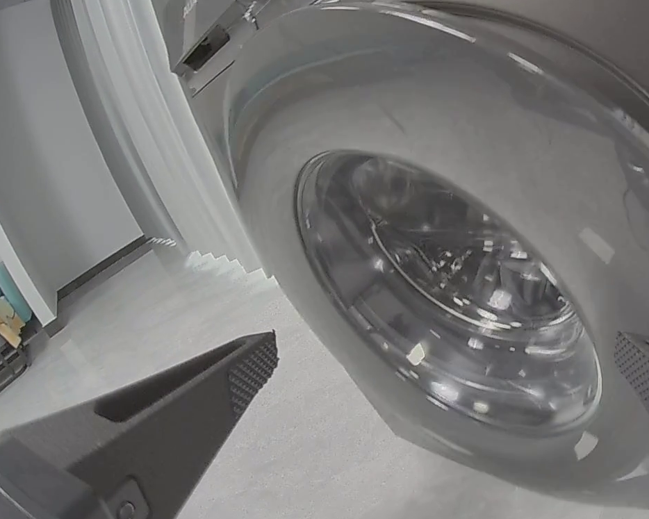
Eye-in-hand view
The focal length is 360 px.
Question: Farther one, the spot at (x=190, y=21) or the spot at (x=618, y=65)?
Answer: The spot at (x=190, y=21).

Question: The spot at (x=132, y=329) or the spot at (x=331, y=368), farther from camera?
Answer: The spot at (x=132, y=329).

Question: What's the depth to the spot at (x=206, y=105) (meters)?
Answer: 0.430 metres.

Question: The spot at (x=187, y=203) and the spot at (x=331, y=368): distance (meters)?
Answer: 1.344 metres.

Question: What distance is there between the spot at (x=206, y=105) and the spot at (x=126, y=137) (meters)?
Answer: 2.177 metres.

Question: the depth at the spot at (x=187, y=203) (meters)?
Answer: 2.001 metres.

Question: Camera-to-spot at (x=126, y=137) range (meters)?
Answer: 2.205 metres.

